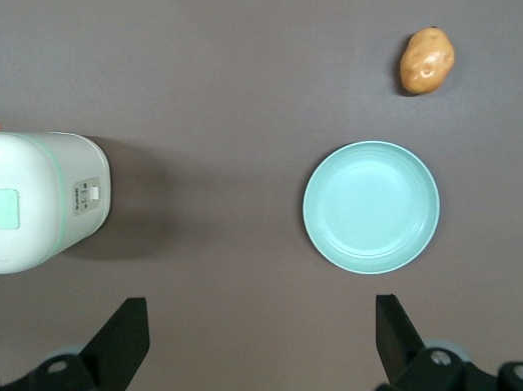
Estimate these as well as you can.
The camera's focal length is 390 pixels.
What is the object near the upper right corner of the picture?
A potato, or an imitation of one
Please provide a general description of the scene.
A plain grey-brown surface is seen from above, holding a white appliance with mint-green accents at the left, a round turquoise plate right of centre, and a potato-like item at the upper right. Two black gripper fingers extend into view from the bottom edge. The objects are spaced well apart and cast soft shadows.
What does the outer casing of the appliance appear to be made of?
Smooth white plastic
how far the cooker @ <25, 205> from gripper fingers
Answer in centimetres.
I estimate 38.0cm.
